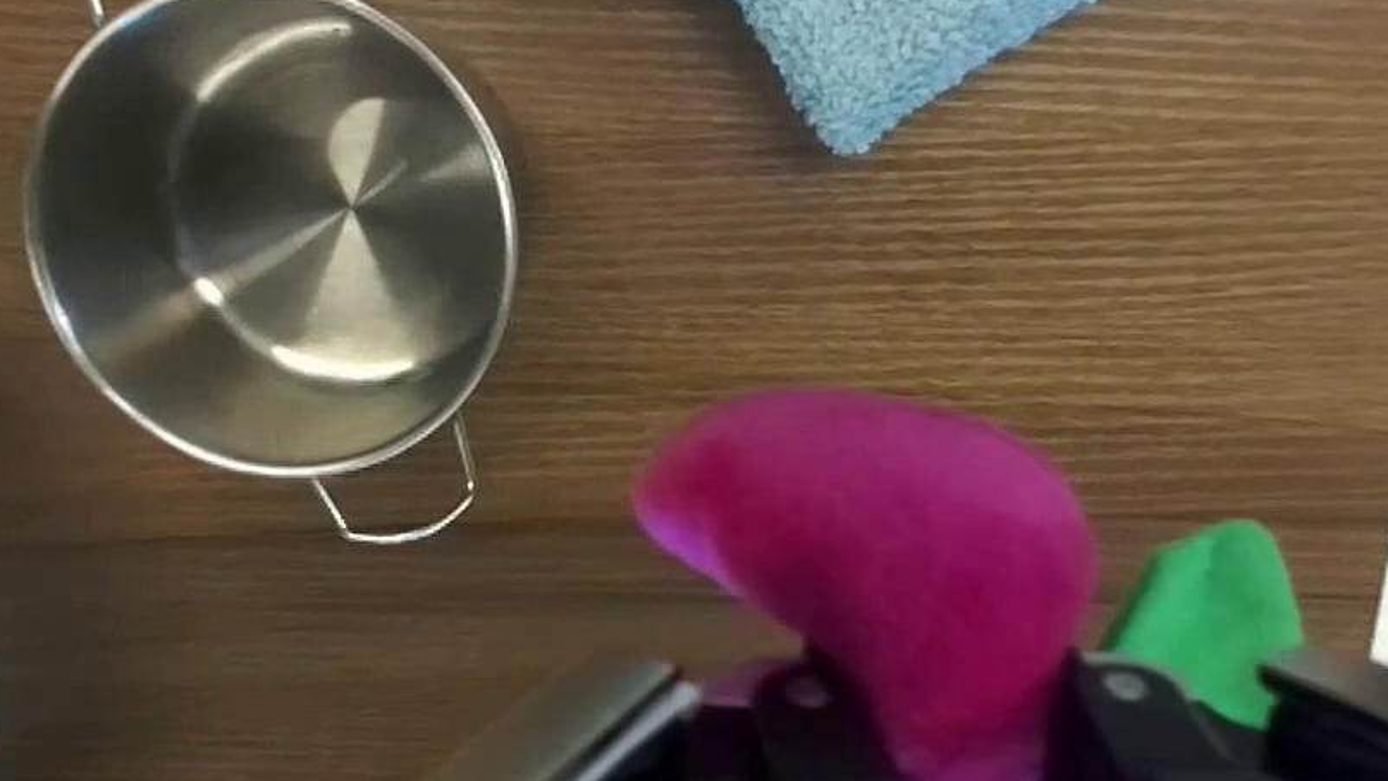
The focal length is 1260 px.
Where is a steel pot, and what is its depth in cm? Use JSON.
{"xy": [274, 226], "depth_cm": 30.3}
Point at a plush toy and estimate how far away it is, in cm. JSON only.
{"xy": [893, 551], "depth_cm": 14.3}
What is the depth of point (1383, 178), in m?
0.309
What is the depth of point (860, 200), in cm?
30.8
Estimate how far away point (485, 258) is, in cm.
30.4
